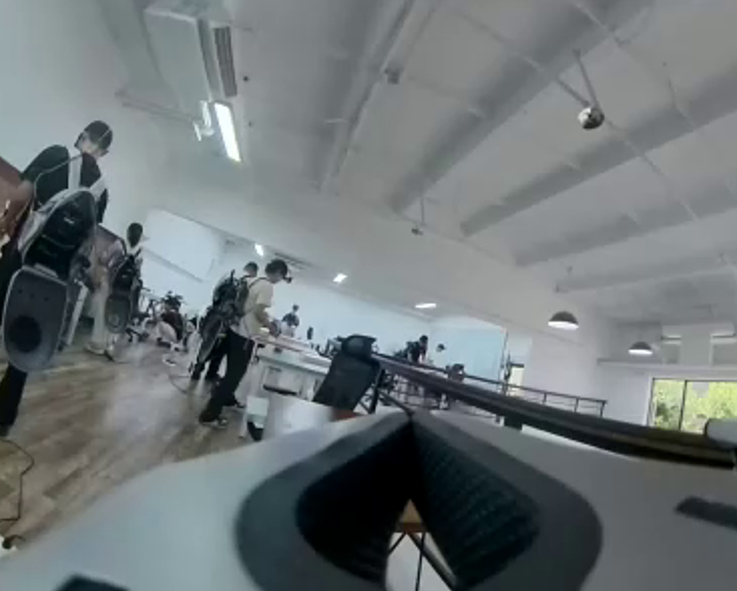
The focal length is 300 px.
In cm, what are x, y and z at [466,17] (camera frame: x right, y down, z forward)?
(56.3, -168.8, 132.7)

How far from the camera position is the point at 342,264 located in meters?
4.959

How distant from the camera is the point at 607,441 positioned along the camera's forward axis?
0.607 metres

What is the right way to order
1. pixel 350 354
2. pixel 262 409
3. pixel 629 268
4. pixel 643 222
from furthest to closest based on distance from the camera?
pixel 629 268, pixel 643 222, pixel 350 354, pixel 262 409

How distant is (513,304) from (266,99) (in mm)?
5365

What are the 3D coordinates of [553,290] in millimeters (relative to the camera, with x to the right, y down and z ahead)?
(3934, -43, 5767)

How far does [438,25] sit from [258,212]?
3703 mm

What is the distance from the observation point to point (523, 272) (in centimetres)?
556.1

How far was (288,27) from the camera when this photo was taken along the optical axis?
2.051 meters

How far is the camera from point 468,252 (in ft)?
17.443

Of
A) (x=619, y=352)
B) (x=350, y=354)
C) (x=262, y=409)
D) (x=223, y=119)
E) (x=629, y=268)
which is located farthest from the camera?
(x=619, y=352)

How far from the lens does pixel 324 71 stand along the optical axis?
2513 mm

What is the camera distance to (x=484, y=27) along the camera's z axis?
1324 mm

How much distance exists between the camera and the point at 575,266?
15.493 feet

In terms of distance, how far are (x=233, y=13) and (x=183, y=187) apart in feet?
9.929

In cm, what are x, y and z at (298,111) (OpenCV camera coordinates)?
(-87.3, -214.1, 316.6)

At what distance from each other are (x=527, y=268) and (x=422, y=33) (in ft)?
15.863

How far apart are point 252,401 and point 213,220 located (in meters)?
3.567

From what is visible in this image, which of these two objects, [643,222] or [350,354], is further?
[643,222]

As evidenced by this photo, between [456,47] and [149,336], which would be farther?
[149,336]

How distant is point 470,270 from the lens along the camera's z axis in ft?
17.487

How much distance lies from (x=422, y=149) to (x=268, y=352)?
2941 mm
